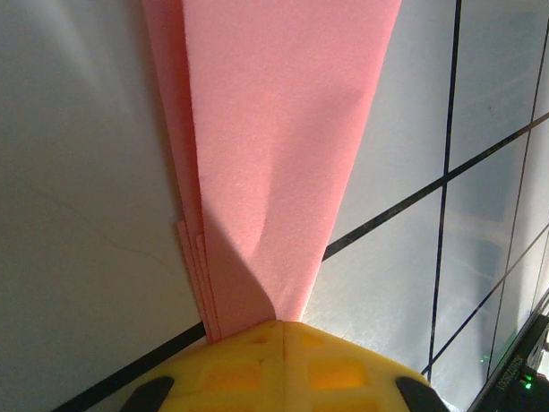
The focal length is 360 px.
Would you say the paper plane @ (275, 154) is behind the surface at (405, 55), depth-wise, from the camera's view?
Nope

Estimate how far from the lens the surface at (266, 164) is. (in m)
The camera is 0.077 metres from the surface at (266, 164).

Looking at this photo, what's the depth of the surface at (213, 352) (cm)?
Maybe 7.3 centimetres.

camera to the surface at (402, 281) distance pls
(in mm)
It's roughly 136 millimetres from the lens.

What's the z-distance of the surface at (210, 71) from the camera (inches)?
Roughly 2.5 inches.

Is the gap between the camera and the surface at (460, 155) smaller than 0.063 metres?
Nope

